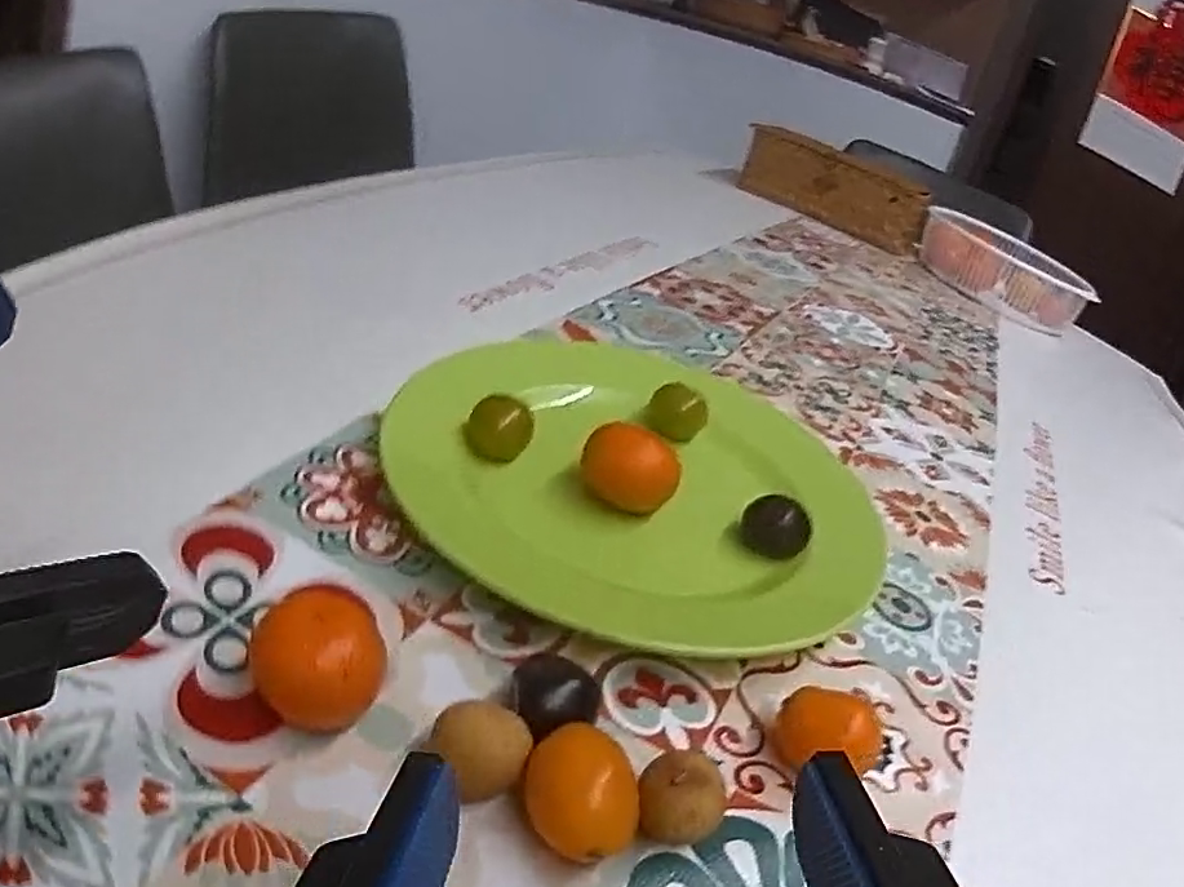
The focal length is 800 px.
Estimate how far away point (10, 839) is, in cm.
15.5
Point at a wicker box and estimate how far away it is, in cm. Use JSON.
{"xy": [797, 171], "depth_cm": 98.8}
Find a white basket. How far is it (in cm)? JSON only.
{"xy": [998, 270], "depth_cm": 86.9}
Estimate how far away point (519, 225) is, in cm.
63.5
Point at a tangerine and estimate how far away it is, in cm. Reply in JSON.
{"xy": [316, 648], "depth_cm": 20.1}
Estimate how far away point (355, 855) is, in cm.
8.7
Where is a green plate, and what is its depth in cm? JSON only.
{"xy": [668, 579], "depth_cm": 30.7}
